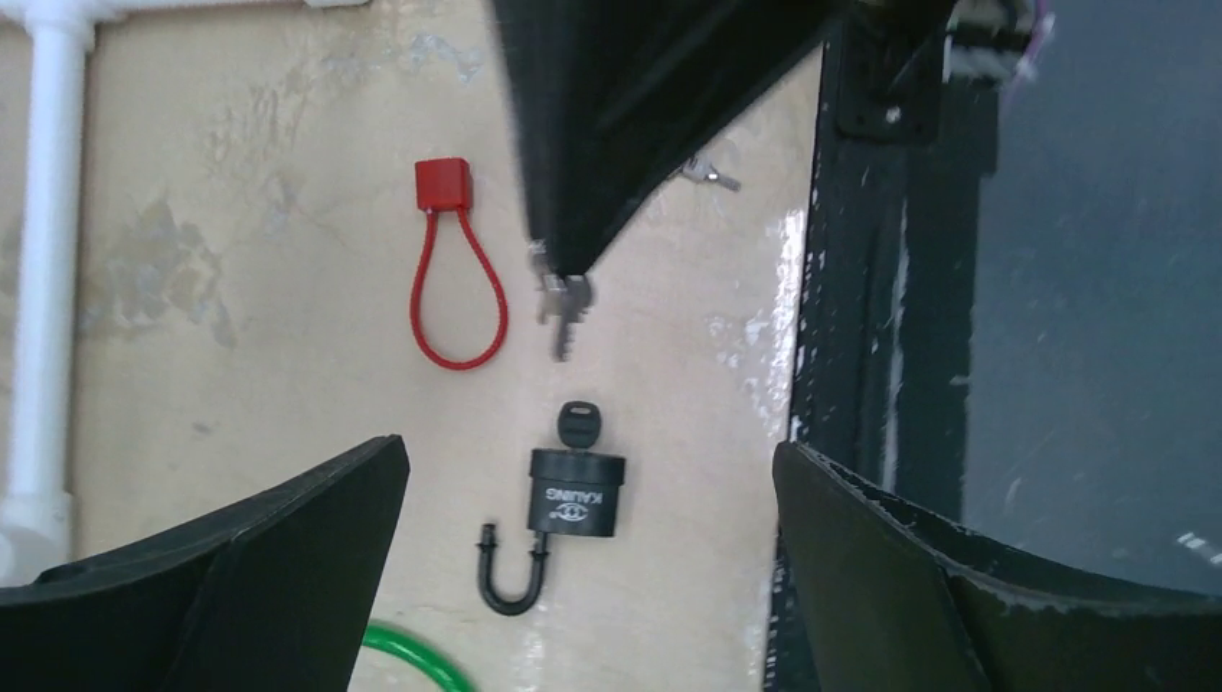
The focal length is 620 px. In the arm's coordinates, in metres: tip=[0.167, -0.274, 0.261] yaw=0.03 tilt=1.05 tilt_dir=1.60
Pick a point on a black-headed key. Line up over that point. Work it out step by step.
Black-headed key: pixel (578, 421)
Spot straight below the gripper: (602, 469)
Offset right in the image ≈ -0.015 m
Offset up in the image ≈ 0.027 m
Image right, in the arm's axes = (cos(yaw), sin(yaw)) = (cos(0.03), sin(0.03)) = (1.000, 0.030)
Image up, in the arm's axes = (-sin(yaw), cos(yaw)) = (-0.030, 1.000)
Move = offset right · image right + offset up · image up = -0.015 · (1.000, 0.030) + 0.027 · (-0.030, 1.000) = (-0.016, 0.027) m
Goal = tip + move = (0.167, -0.274) + (-0.016, 0.027) = (0.151, -0.247) m
Length of the move = √((-0.016)² + 0.027²) = 0.031 m
Lined up before the move (within 0.02 m)? 0.031 ≥ 0.02, so no
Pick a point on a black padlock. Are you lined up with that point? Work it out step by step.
Black padlock: pixel (578, 492)
Spot straight below the gripper: (602, 469)
Offset right in the image ≈ -0.014 m
Offset up in the image ≈ -0.014 m
Image right, in the arm's axes = (cos(yaw), sin(yaw)) = (cos(0.03), sin(0.03)) = (1.000, 0.030)
Image up, in the arm's axes = (-sin(yaw), cos(yaw)) = (-0.030, 1.000)
Move = offset right · image right + offset up · image up = -0.014 · (1.000, 0.030) + (-0.014) · (-0.030, 1.000) = (-0.014, -0.014) m
Goal = tip + move = (0.167, -0.274) + (-0.014, -0.014) = (0.153, -0.288) m
Length of the move = √((-0.014)² + (-0.014)²) = 0.01980 m
Lined up (within 0.02 m)? 0.01980 < 0.02, so yes
